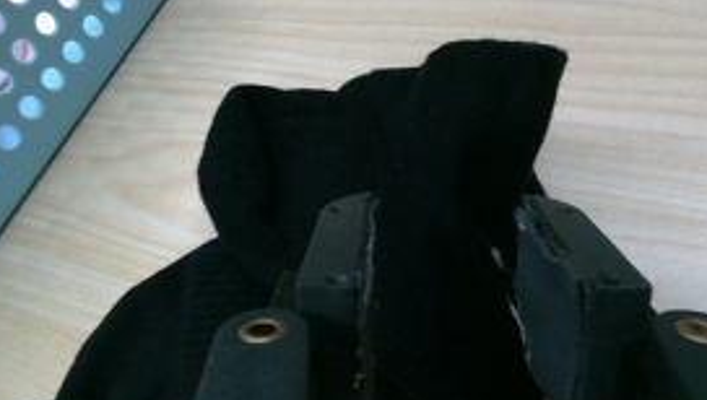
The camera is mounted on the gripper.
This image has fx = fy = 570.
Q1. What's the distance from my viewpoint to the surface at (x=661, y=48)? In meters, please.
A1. About 0.189m

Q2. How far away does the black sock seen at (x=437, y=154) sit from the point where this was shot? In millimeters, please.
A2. About 143mm

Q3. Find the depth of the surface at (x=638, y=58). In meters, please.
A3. About 0.190m

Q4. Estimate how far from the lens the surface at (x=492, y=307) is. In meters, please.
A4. About 0.134m

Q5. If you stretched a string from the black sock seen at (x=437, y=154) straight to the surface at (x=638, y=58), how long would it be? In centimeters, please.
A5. About 9.9cm

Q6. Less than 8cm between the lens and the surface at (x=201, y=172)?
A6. No

